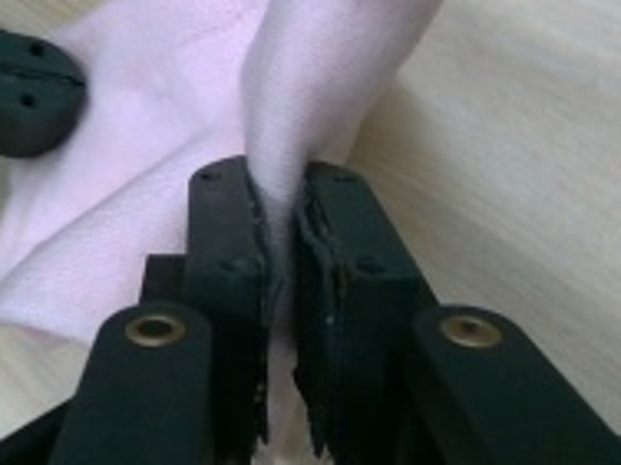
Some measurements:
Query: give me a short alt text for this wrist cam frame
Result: Black gripper jaws pinch a piece of pale pink fabric above a light wood-look surface.
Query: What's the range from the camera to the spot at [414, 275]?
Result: About 7.5 cm from the camera.
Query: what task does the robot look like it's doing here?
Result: handling or folding a cloth
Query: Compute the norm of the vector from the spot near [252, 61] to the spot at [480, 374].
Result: 5.2 cm
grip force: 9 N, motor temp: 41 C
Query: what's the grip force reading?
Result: The grip force reads 9 N.
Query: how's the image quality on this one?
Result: It's a bit soft and low-res, but the main shapes are still easy to make out.
